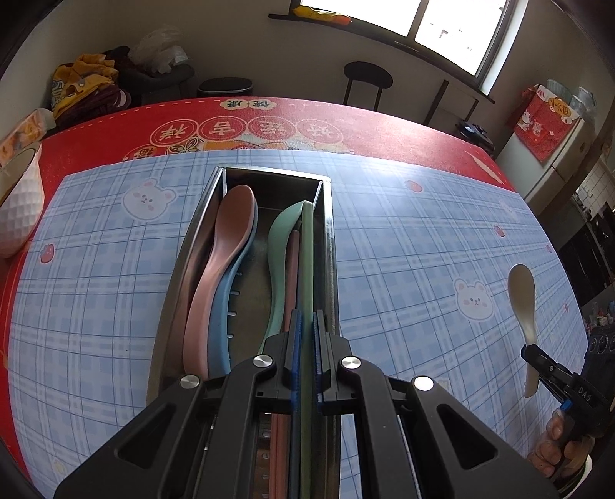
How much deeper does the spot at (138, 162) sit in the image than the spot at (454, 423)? 6.8 inches.
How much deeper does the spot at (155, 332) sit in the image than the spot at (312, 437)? 1.7 inches.
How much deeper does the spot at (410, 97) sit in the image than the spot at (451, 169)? 26.7 inches.
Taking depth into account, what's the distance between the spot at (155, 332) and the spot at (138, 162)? 8.4 inches.
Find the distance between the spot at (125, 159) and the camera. 8.7 inches.
